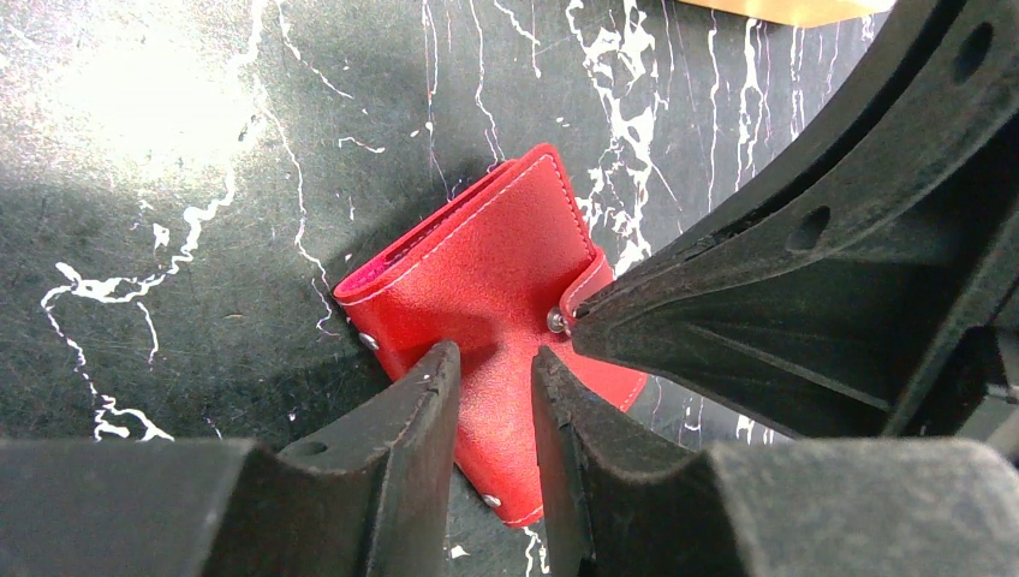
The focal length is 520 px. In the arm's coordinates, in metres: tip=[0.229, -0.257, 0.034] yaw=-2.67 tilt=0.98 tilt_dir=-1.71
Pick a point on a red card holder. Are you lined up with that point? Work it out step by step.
Red card holder: pixel (500, 261)
Spot straight below the gripper: (476, 350)
Offset right in the picture ≈ 0.006 m
Offset up in the picture ≈ 0.026 m
Picture right, in the arm's axes = (cos(yaw), sin(yaw)) = (cos(-2.67), sin(-2.67)) = (-0.891, -0.454)
Picture up, in the arm's axes = (-sin(yaw), cos(yaw)) = (0.454, -0.891)
Move = offset right × picture right + offset up × picture up = 0.006 × (-0.891, -0.454) + 0.026 × (0.454, -0.891) = (0.006, -0.026) m
Target = tip + move = (0.229, -0.257) + (0.006, -0.026) = (0.235, -0.283) m
Length of the move = √(0.006² + (-0.026)²) = 0.027 m
Lined up (within 0.02 m)? 0.027 ≥ 0.02, so no
